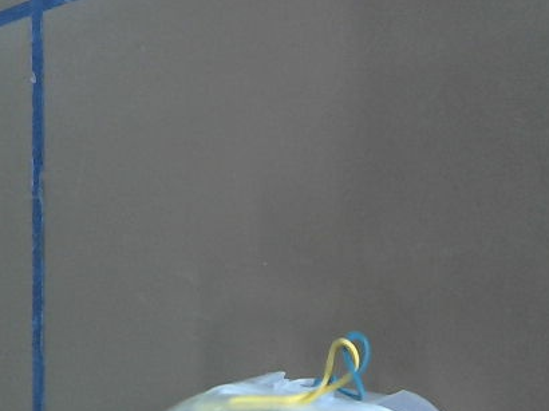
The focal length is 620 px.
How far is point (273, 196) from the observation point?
0.286 meters

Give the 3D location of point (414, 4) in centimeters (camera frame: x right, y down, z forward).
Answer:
(5.9, -8.4, 25.3)

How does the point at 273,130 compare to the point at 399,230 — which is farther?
the point at 273,130

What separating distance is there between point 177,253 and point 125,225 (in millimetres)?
38

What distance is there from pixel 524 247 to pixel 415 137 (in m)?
0.060

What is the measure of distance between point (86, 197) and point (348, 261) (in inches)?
6.32

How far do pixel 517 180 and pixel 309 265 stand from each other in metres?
0.095

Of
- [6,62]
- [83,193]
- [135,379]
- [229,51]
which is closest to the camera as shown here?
[229,51]

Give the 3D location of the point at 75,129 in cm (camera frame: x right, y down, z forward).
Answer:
(-11.3, -4.4, 35.3)

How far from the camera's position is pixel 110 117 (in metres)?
0.340

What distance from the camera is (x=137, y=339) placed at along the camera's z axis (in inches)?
12.83

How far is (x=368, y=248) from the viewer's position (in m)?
0.262

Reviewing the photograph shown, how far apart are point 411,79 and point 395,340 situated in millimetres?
108

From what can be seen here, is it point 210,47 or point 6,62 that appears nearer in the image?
point 210,47

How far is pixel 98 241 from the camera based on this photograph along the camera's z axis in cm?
34.1

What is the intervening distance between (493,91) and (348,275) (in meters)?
0.096

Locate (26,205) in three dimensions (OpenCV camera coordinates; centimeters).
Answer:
(-14.8, 0.0, 37.3)

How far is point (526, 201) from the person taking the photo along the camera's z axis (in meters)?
0.230

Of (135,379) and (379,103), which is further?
(135,379)

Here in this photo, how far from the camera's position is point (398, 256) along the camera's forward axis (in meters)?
0.256

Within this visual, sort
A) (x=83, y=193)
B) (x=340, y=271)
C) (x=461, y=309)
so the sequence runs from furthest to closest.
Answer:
(x=83, y=193)
(x=340, y=271)
(x=461, y=309)

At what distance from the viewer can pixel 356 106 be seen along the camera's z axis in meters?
0.266

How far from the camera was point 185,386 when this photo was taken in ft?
1.014
